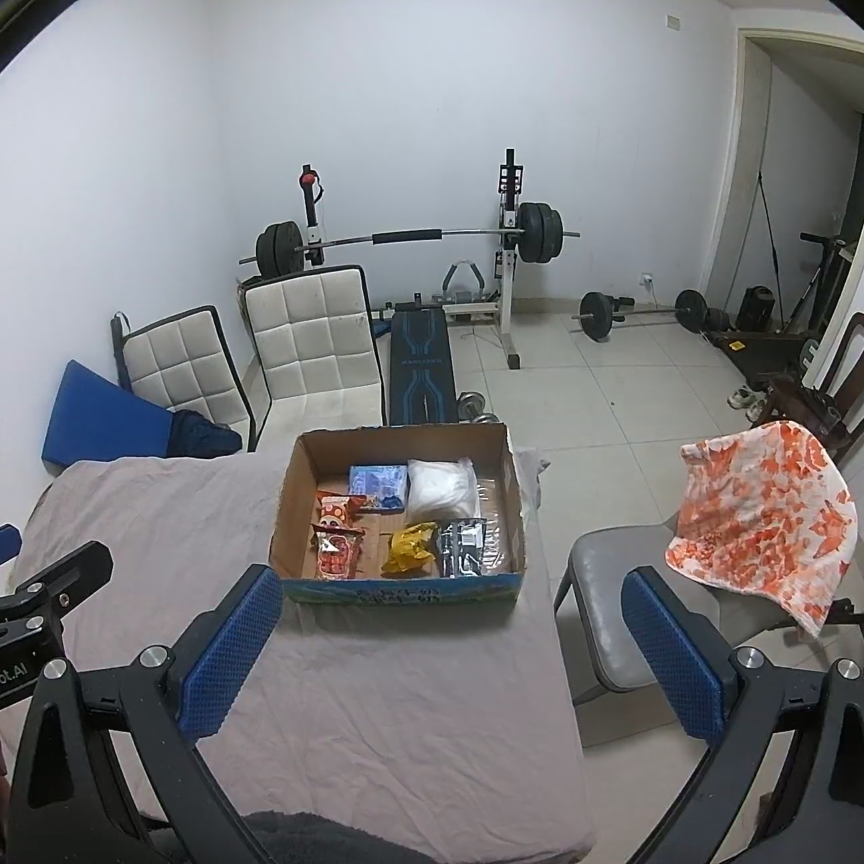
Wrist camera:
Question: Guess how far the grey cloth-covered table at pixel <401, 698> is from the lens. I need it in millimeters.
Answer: 470 millimeters

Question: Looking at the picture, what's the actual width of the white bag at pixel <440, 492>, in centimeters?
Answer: 11.0 centimeters

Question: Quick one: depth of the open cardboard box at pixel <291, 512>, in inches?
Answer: 23.0 inches

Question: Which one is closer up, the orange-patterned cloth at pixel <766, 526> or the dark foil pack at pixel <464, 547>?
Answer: the dark foil pack

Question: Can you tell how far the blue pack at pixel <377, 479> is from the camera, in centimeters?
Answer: 66.0 centimeters

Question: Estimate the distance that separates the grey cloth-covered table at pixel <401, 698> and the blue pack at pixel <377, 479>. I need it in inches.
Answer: 13.5 inches

